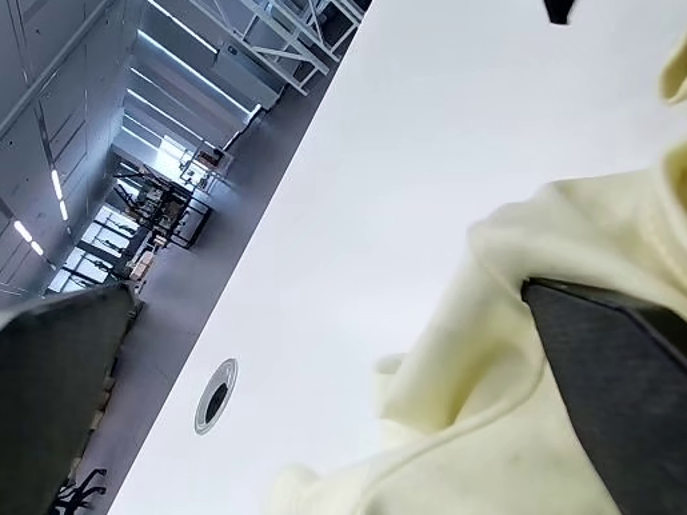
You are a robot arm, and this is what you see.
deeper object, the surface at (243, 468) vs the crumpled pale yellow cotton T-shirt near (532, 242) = The surface at (243, 468)
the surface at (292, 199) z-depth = 49 cm
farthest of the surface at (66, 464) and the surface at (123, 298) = The surface at (123, 298)
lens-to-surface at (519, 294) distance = 9 cm
